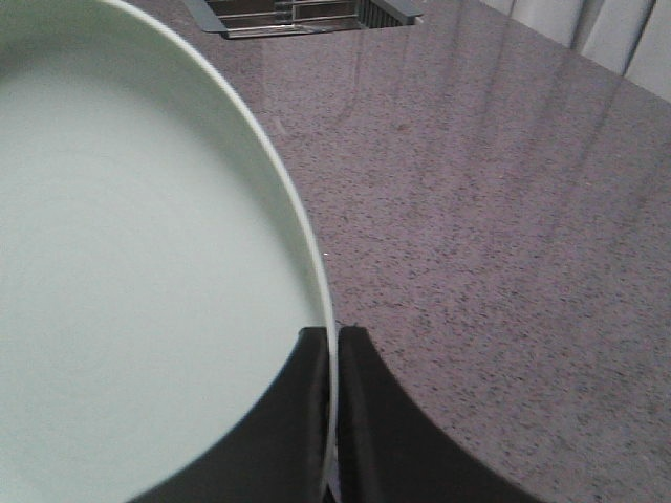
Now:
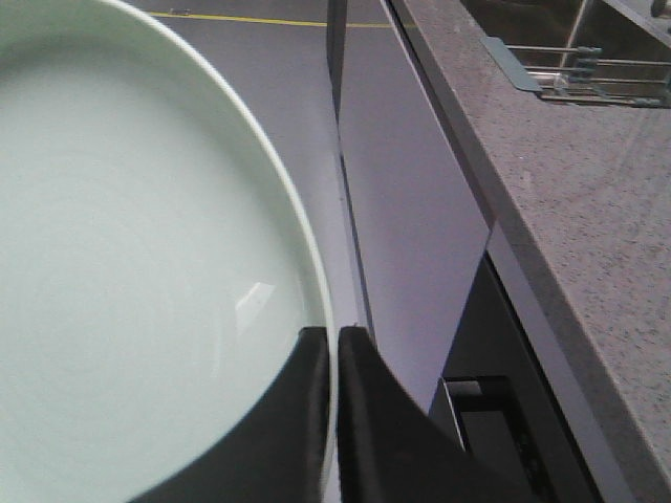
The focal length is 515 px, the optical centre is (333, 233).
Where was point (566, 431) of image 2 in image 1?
hidden
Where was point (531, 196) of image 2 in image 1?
hidden
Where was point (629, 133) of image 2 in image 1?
[295, 54]
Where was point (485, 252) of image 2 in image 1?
hidden
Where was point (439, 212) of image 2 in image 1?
hidden
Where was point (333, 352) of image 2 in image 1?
on the gripper
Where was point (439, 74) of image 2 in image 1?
hidden
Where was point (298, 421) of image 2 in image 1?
on the gripper
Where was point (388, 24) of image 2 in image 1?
out of view
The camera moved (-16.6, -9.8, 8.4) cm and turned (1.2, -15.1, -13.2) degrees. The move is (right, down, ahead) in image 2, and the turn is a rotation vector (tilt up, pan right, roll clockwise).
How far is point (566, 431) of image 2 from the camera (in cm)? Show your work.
Same point in image 1: hidden, so can't triangulate
Estimated depth ≈ 42.7 cm
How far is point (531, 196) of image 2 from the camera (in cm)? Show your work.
Same point in image 1: hidden, so can't triangulate
Estimated depth ≈ 51.6 cm
